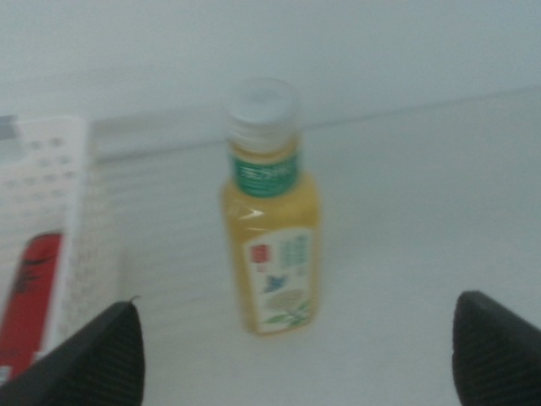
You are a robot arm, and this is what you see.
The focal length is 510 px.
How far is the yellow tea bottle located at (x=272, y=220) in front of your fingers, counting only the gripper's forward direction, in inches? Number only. 6.9
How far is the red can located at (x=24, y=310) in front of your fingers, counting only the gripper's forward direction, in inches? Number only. 8.2
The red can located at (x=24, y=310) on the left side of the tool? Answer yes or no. Yes
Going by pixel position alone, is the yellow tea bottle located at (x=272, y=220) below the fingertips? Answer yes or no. No
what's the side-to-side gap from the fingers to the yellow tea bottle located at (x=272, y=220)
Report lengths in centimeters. 1.0 to the left
